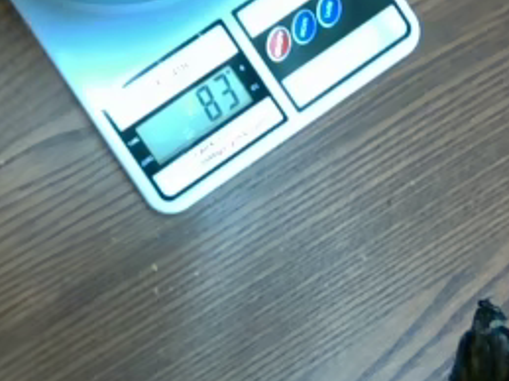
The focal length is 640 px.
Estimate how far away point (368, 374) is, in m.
0.293
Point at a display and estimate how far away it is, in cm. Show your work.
Location: (217, 101)
Opposite edges: (147, 145), (242, 82)
Apparent span = sqrt((242 - 147)^2 + (145 - 82)^2) = 114 px
Physical span: about 5.2 cm
Depth = focal length * physical span / apparent span = 640 * 5.2 / 114 = 29.2 cm
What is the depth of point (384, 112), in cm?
30.8
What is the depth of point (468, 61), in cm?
31.2
